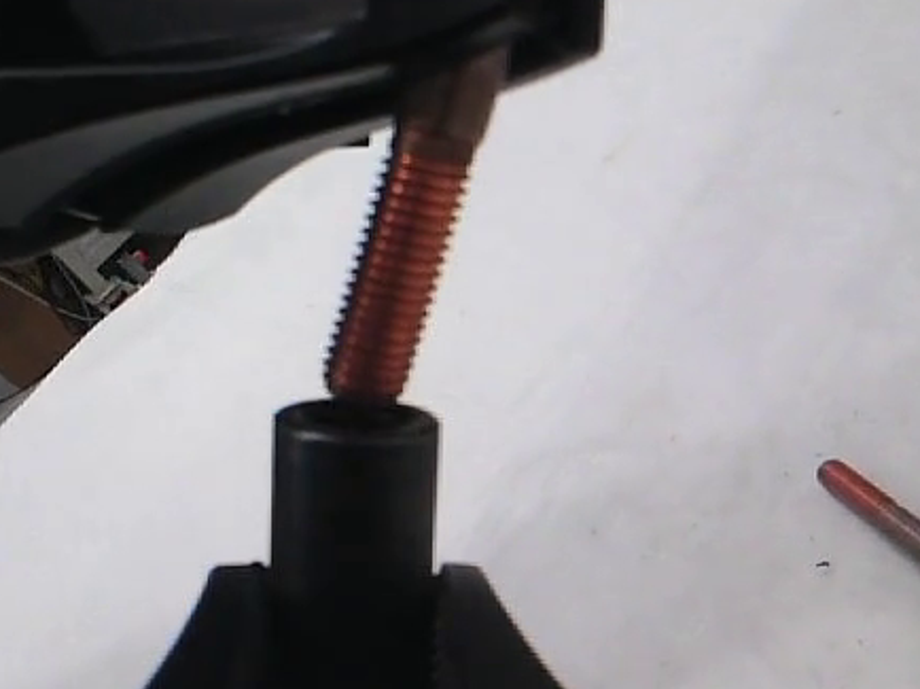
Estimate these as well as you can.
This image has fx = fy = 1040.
Pick the nearer of the cardboard box at pixel <3, 323> and the copper-coloured bolt at pixel <446, 117>. -> The copper-coloured bolt
Please tell me how long the copper-coloured bolt at pixel <446, 117> is. Spell it out. -> Thirty-six millimetres
